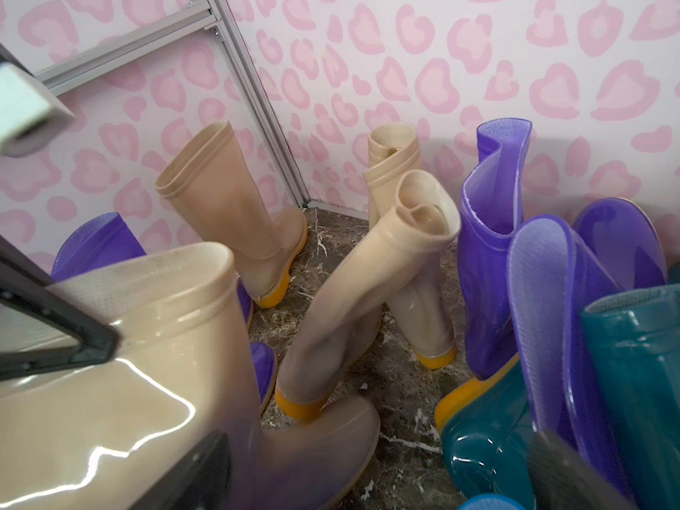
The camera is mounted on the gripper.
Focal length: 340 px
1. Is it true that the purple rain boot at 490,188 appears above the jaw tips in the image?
Yes.
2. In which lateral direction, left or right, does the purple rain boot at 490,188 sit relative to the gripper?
To line up with the purple rain boot at 490,188, the gripper must shift right.
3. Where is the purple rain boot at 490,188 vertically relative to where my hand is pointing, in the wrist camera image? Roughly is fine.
The gripper's vertical error to the purple rain boot at 490,188, expressed in its own frame, is 10 millimetres up.
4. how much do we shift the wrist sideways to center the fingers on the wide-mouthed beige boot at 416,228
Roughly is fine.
The side offset from the fingertips to the wide-mouthed beige boot at 416,228 works out to 30 millimetres to the right.
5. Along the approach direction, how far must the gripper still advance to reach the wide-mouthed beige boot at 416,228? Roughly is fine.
Along where the gripper points, the separation between its tips and the wide-mouthed beige boot at 416,228 is 190 millimetres.
